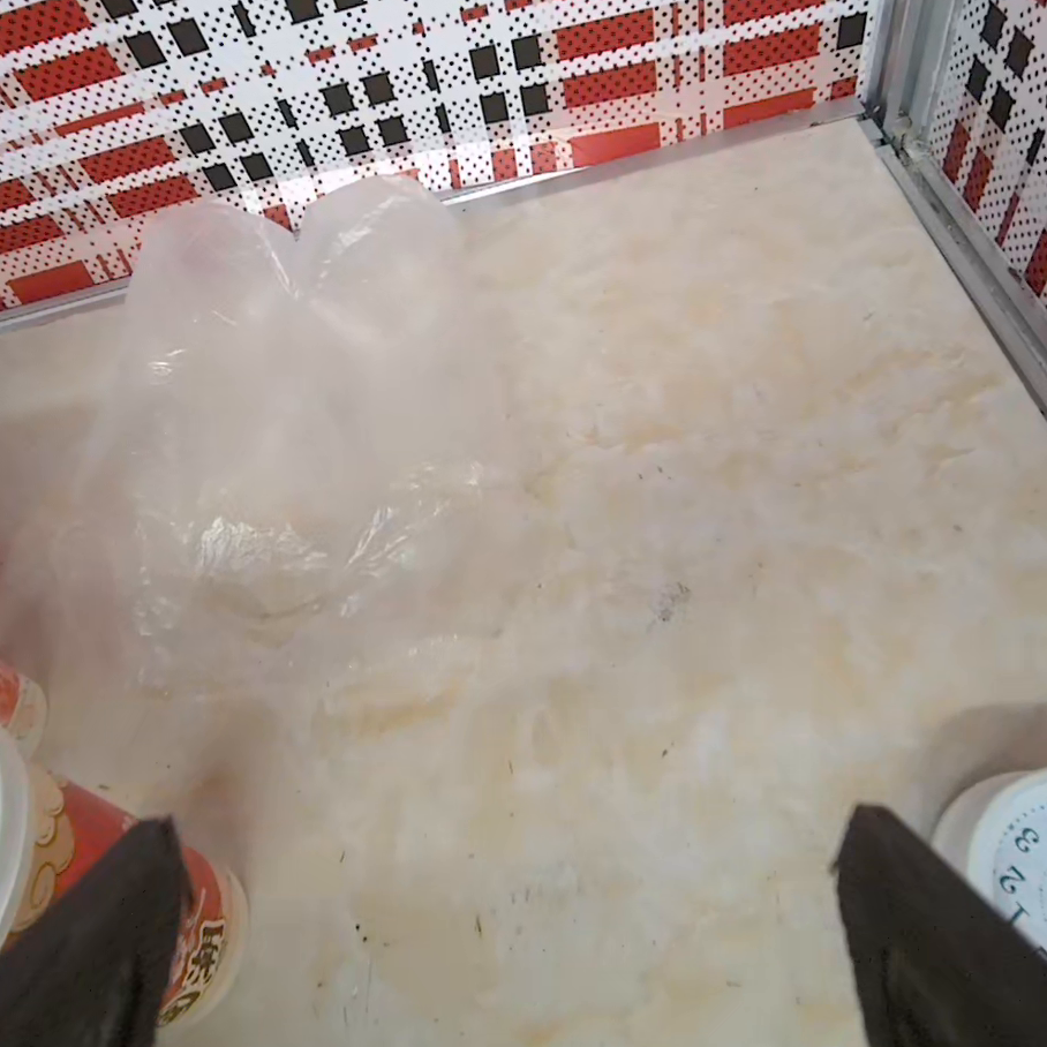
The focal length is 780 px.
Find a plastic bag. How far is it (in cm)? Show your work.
Location: (298, 449)
Edges: (82, 458), (504, 405)
Size in pixels = √((504 − 82)² + (458 − 405)²) = 425 px
Physical size ≈ 28.2 cm
Depth = focal length × physical size ÷ size in pixels = 780 × 28.2 ÷ 425 = 51.8 cm
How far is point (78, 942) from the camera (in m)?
0.07
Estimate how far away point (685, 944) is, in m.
0.30
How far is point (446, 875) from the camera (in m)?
0.33
